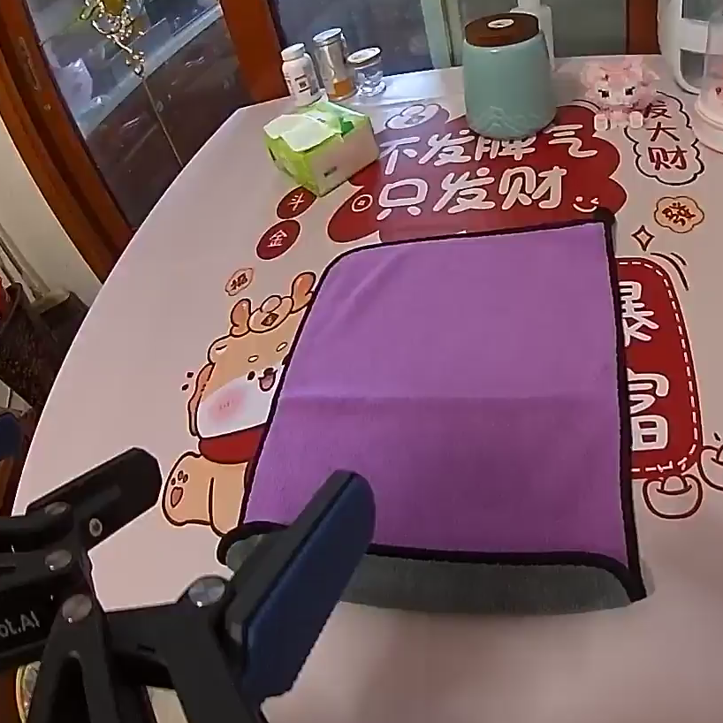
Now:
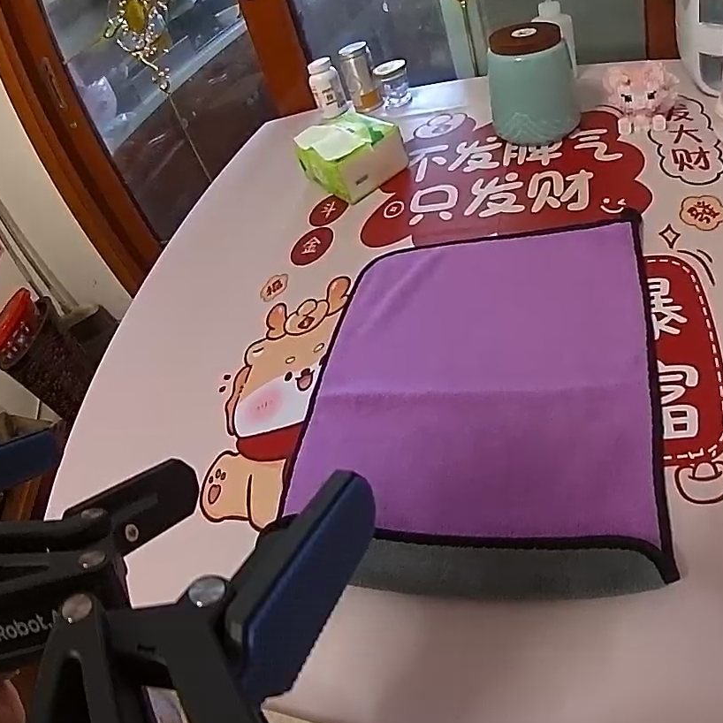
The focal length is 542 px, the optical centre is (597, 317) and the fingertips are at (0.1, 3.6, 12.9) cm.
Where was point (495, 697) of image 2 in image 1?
[464, 711]
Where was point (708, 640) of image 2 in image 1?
[678, 657]
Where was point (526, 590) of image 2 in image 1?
[491, 606]
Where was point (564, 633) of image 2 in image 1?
[532, 648]
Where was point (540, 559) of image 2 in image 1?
[505, 575]
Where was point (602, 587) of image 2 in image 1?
[568, 603]
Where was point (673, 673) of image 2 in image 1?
[643, 690]
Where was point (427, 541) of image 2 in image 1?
[389, 553]
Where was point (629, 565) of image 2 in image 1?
[595, 582]
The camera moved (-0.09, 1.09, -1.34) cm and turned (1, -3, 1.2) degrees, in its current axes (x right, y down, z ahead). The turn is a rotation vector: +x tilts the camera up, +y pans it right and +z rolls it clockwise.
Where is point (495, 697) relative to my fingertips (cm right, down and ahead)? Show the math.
In image 1: (464, 711)
Lens distortion: too large to triangulate
Depth by eye ≈ 26.8 cm
Right of the camera ≈ -6.2 cm
Down from the camera ≈ 23.3 cm
From the fingertips = (right, down, depth) − fingertips = (-6.2, 23.3, 26.8) − (0.1, 3.6, 12.9) = (-6.3, 19.7, 13.9) cm
If I closed now, would that point be between the fingertips? no
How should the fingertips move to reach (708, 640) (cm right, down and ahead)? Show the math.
In image 1: (678, 657)
Lens distortion: too large to triangulate
Depth by eye ≈ 28.6 cm
Right of the camera ≈ 6.8 cm
Down from the camera ≈ 19.9 cm
From the fingertips = (right, down, depth) − fingertips = (6.8, 19.9, 28.6) − (0.1, 3.6, 12.9) = (6.7, 16.3, 15.7) cm
If I closed now, would that point be between the fingertips? no
